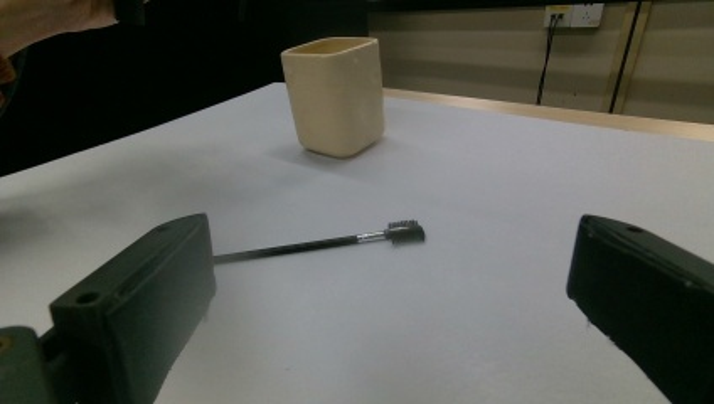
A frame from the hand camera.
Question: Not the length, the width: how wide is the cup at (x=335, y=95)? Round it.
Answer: about 0.10 meters

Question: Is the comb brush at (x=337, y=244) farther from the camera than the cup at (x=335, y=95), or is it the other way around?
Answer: the cup

